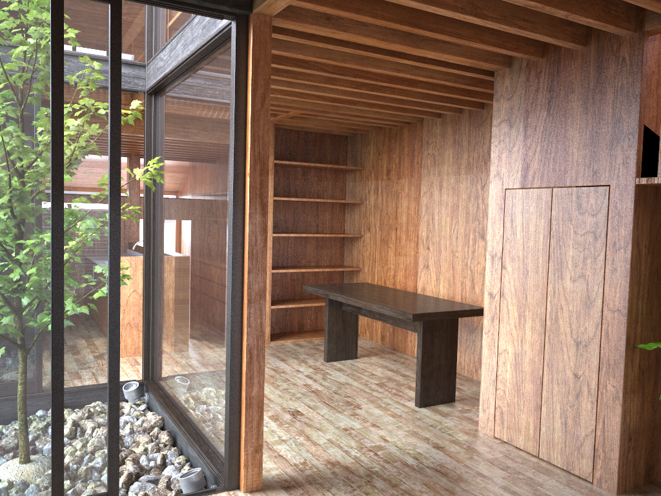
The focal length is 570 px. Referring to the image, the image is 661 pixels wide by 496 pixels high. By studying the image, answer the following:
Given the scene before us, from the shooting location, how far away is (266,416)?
3.86 metres

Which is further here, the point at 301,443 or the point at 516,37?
the point at 301,443

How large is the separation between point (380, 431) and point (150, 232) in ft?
7.68

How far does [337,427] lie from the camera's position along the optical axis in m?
3.70

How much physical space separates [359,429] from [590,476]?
1367 millimetres

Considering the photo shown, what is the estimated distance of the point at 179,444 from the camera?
362 cm

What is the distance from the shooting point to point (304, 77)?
3974 mm

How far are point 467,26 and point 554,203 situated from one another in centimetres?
108

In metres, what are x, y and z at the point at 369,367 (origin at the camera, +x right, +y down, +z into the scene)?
(0.27, 1.05, 5.21)

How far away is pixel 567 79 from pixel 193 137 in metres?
2.21

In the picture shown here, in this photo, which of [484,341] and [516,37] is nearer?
[516,37]

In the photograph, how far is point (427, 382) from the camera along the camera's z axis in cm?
414

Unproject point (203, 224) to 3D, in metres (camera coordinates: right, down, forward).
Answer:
(-0.81, -0.16, 3.38)

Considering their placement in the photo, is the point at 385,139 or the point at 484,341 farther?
the point at 385,139

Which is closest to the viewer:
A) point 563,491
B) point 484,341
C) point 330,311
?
point 563,491

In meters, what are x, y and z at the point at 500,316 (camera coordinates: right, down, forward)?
(1.00, 0.40, 3.56)

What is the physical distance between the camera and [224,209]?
3040 mm

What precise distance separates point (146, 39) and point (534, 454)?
13.1 feet

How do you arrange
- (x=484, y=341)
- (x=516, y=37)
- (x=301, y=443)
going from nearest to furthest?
(x=516, y=37)
(x=301, y=443)
(x=484, y=341)

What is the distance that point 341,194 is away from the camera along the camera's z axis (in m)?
6.76

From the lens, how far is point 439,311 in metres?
4.02

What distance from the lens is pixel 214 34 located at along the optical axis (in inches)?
116

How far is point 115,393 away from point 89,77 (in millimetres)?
1362
